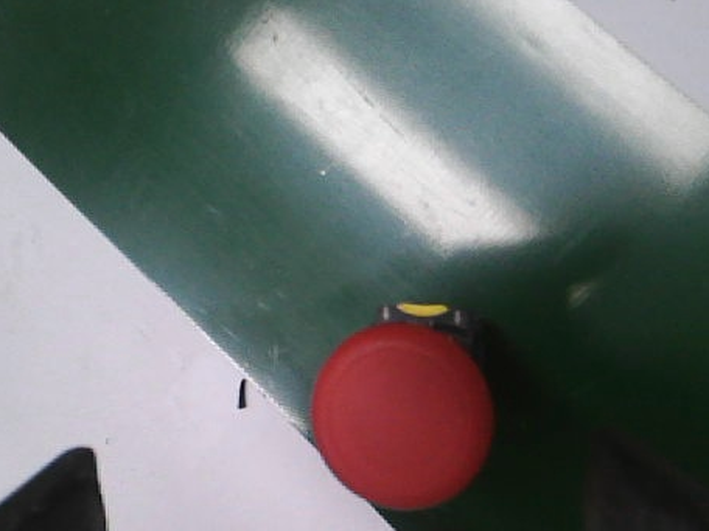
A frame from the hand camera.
[INFO] true distance the point at (x=266, y=308) to the point at (x=140, y=250) (cm): 4.6
[INFO] the point at (x=266, y=308) camera range (cm): 23.7
[INFO] the point at (x=322, y=258) depth (from camera) (cm): 23.4
[INFO] lens-to-point at (x=548, y=191) distance (cm): 22.0
